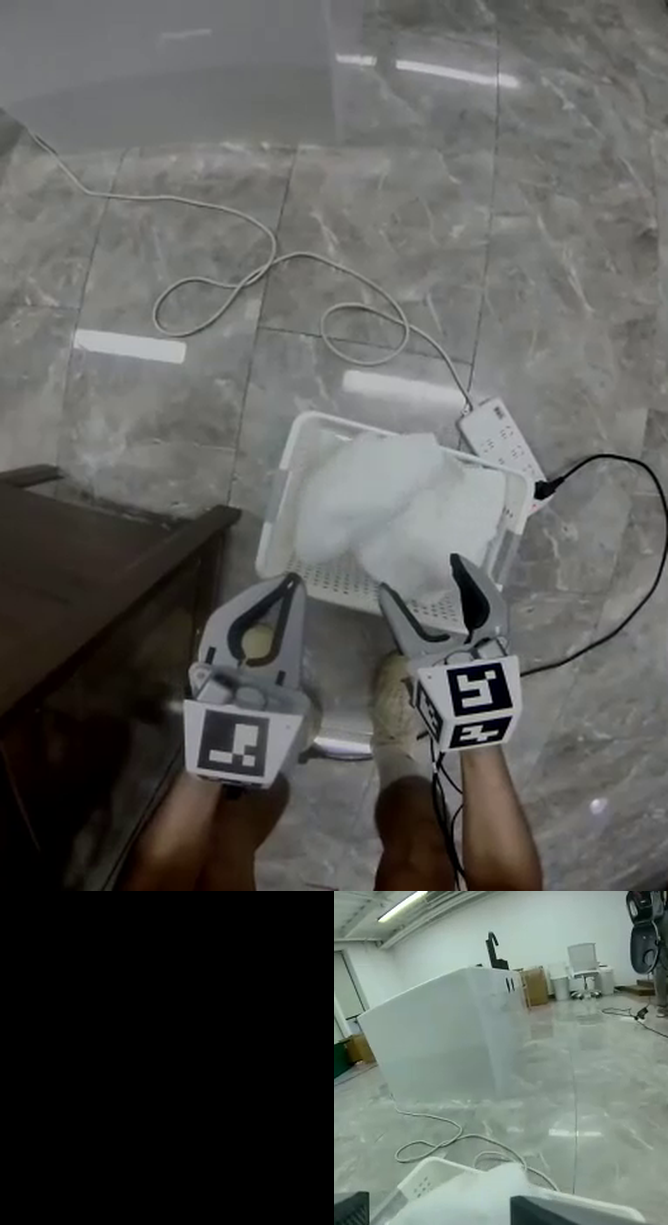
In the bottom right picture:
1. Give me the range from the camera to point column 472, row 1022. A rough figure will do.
760 millimetres
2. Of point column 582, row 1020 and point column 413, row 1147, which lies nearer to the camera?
Point column 413, row 1147
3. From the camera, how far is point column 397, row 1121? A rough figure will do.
821 millimetres
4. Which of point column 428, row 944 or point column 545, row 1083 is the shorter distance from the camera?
Point column 545, row 1083
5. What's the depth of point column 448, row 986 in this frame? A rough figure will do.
730 millimetres
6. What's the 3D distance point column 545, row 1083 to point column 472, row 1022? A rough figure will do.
447 millimetres
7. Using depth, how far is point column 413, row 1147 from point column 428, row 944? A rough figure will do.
5251 millimetres
